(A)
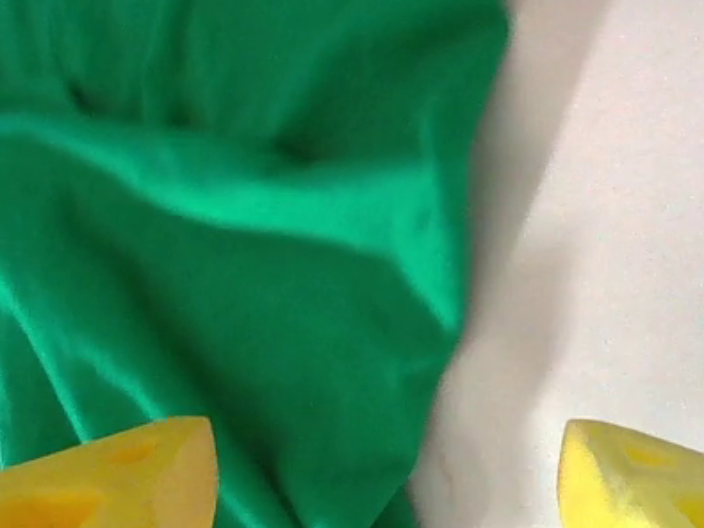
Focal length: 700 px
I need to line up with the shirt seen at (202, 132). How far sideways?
68 mm left
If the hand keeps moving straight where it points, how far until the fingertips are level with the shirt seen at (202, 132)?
172 mm
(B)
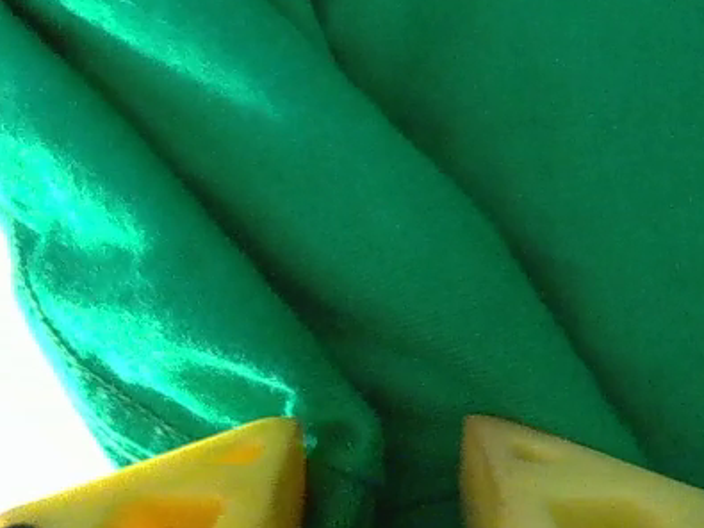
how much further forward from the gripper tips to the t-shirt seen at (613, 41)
18 mm
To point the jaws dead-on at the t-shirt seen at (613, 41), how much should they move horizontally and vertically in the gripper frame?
28 mm right, 51 mm up
